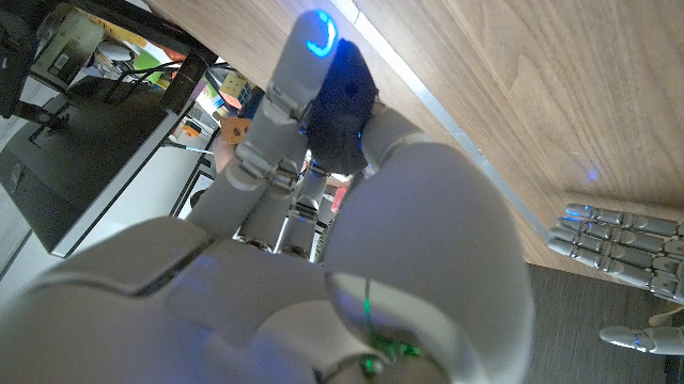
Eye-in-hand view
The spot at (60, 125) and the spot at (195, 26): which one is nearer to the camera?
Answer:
the spot at (195, 26)
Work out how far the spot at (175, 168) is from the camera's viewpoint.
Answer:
1865 mm
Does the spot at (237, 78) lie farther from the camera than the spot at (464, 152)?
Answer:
yes
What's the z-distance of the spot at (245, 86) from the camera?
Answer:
621 mm
